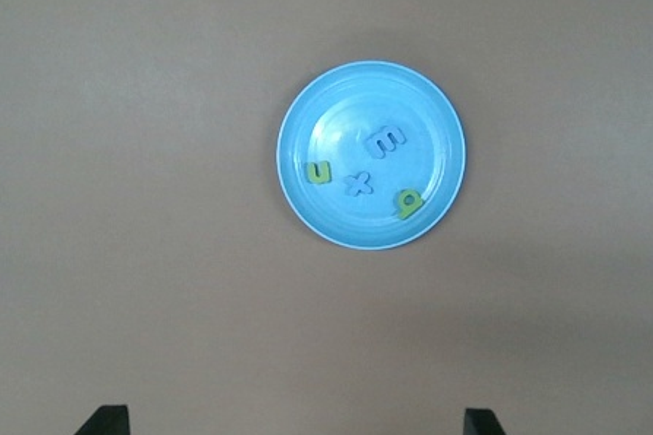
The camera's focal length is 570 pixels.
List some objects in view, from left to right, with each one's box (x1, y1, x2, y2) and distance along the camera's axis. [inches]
- blue plate: [276, 61, 466, 250]; 24.3 in
- green plastic letter: [307, 161, 332, 184]; 24.5 in
- green plastic letter: [396, 188, 424, 220]; 24.3 in

